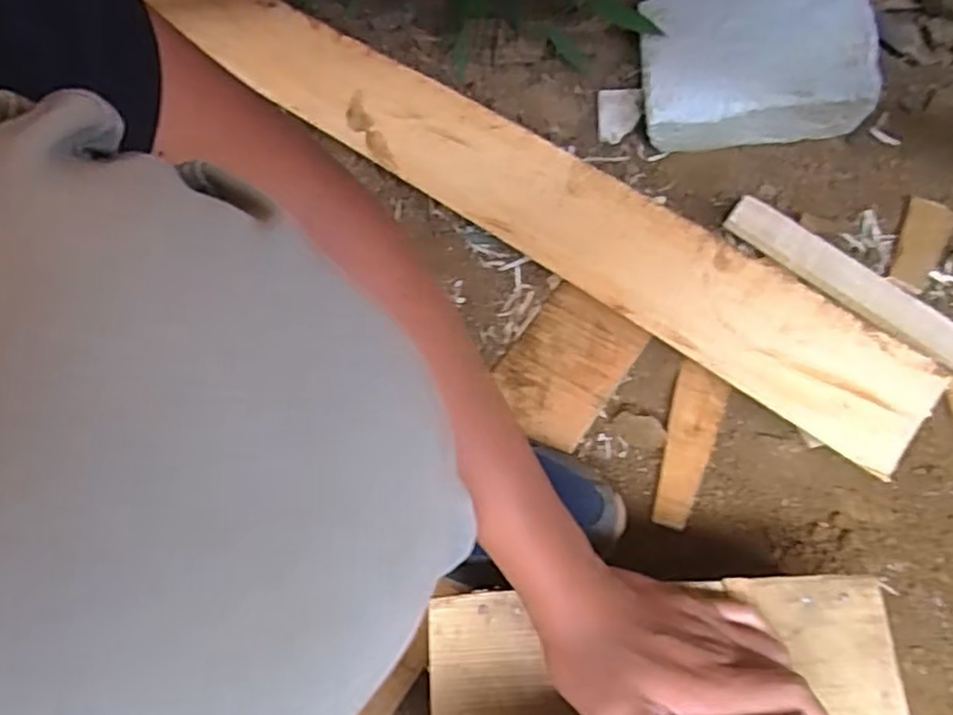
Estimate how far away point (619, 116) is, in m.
0.724
